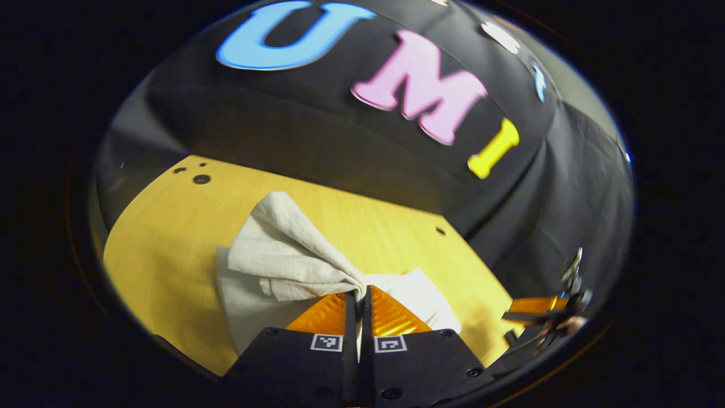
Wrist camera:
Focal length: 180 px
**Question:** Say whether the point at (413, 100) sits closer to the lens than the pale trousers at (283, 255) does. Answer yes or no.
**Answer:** No

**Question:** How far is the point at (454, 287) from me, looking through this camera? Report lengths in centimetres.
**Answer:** 41.4

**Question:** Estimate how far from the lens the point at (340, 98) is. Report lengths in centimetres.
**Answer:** 32.2

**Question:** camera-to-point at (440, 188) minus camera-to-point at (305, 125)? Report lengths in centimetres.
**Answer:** 25.0

